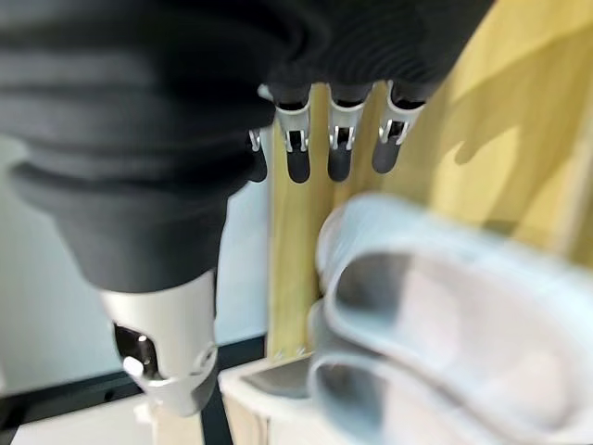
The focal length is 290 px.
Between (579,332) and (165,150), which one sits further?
(579,332)

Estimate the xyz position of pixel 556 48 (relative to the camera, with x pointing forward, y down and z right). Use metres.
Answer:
(0.164, -0.108, 0.160)

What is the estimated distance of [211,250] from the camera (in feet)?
0.206

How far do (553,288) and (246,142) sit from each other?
0.531 ft

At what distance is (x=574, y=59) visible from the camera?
16.1cm

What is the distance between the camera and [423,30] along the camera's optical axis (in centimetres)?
6.2

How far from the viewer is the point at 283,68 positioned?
0.064m

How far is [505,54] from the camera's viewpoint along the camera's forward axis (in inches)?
7.17

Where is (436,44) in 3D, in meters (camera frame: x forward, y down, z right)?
(0.067, -0.044, 0.036)

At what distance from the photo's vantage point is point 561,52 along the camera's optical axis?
0.537 feet

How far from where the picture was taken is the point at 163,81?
1.62 inches

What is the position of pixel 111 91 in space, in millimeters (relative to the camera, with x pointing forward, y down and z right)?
(40, -20, -24)

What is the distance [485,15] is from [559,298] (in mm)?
135

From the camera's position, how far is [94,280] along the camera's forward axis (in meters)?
0.058

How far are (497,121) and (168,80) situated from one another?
0.736ft

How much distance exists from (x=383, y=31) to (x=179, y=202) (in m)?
0.054

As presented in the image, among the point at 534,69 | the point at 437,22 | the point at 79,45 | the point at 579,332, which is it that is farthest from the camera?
the point at 534,69

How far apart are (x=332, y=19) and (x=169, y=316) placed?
0.067 m

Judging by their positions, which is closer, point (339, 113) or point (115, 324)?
point (115, 324)

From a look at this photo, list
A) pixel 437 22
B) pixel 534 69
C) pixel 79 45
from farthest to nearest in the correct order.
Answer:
pixel 534 69 > pixel 437 22 > pixel 79 45

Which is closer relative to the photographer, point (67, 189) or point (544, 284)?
point (67, 189)

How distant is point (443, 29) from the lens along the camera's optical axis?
2.45 inches

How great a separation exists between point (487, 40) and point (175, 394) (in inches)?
10.18
